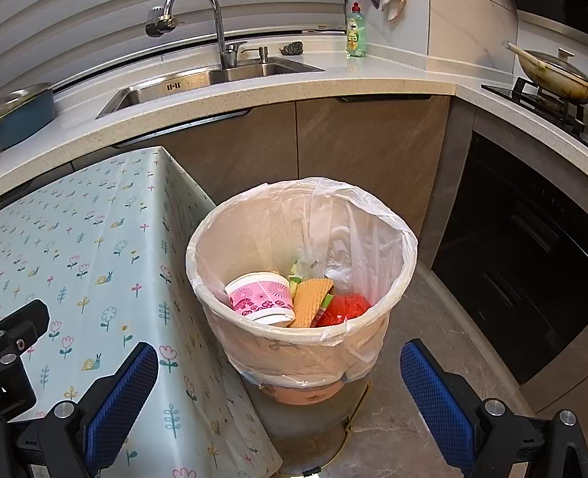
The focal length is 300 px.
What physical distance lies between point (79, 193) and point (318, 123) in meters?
0.528

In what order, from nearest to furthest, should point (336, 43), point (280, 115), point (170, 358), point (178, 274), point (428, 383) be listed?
point (428, 383) → point (170, 358) → point (178, 274) → point (280, 115) → point (336, 43)

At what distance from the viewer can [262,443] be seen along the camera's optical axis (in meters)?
0.283

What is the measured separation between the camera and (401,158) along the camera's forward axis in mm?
838

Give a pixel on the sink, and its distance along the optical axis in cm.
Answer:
(200, 79), 91.3 cm

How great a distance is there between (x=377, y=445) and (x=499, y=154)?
0.895 meters

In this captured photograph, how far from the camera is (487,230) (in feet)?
2.604

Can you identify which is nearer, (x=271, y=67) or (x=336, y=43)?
(x=271, y=67)

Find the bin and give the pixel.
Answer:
(303,275)

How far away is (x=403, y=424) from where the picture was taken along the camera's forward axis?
29.73 inches

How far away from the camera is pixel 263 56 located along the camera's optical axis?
3.002 ft

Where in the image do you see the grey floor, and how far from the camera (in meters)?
(375, 470), 0.653 meters

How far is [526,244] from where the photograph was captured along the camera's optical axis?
25.80 inches

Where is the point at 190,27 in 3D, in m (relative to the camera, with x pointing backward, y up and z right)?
(-0.879, 0.802, -0.370)

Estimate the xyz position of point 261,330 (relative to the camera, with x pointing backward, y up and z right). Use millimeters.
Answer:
(-240, -75, -26)

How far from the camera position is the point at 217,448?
181 millimetres

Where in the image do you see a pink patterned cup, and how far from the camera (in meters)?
(260, 297), 0.369 meters

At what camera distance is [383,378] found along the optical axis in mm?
878

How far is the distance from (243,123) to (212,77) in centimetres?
47.4

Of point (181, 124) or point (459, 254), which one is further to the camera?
point (459, 254)

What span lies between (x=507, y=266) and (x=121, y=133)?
1045 millimetres

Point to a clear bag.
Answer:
[366,226]
